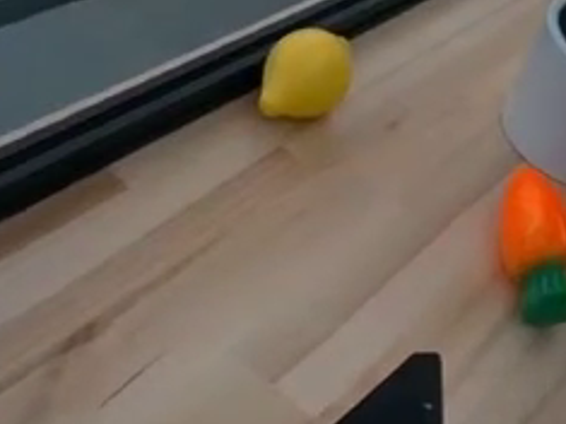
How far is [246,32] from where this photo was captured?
17.93 inches

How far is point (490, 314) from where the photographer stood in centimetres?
36.7

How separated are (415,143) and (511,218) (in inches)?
3.24

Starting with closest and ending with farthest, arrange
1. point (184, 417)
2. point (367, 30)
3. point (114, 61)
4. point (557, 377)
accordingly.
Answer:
point (184, 417) → point (557, 377) → point (367, 30) → point (114, 61)

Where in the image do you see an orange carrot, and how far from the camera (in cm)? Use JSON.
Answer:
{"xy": [535, 239], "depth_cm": 36.1}

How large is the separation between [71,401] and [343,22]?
273mm

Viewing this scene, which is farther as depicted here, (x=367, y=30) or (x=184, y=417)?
(x=367, y=30)

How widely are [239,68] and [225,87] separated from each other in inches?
0.50

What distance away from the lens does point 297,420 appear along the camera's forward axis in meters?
0.32

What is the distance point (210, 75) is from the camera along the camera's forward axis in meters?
0.42

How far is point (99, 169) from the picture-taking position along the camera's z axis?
390 millimetres

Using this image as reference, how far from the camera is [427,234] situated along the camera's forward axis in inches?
15.57

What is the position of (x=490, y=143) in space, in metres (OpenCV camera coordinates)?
(0.121, -0.041, 0.449)

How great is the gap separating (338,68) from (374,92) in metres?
0.05

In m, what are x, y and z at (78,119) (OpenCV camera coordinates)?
(-0.090, -0.041, 0.385)

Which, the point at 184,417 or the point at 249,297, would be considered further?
the point at 249,297

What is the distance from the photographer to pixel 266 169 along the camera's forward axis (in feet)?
1.34

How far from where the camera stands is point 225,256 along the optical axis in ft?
1.21
